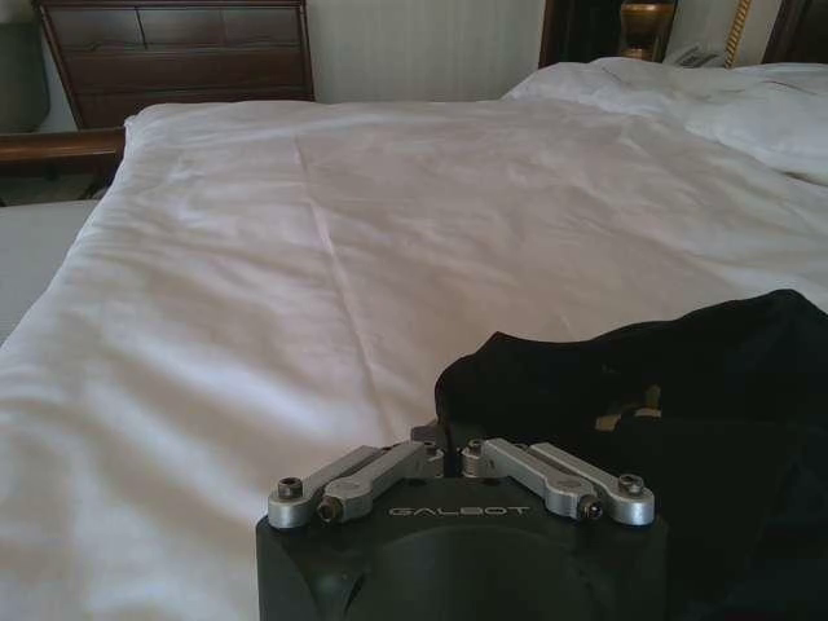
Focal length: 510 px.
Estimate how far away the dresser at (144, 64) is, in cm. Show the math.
True size: about 113.9 cm
Opposite edges: (56, 64), (309, 64)
Size in the image = 309 - 56 = 253 px
Depth = focal length * true size / size in the image = 510 * 113.9 / 253 = 229.6 cm
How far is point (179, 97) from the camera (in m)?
2.497
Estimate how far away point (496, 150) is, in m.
0.902
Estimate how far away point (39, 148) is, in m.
1.193
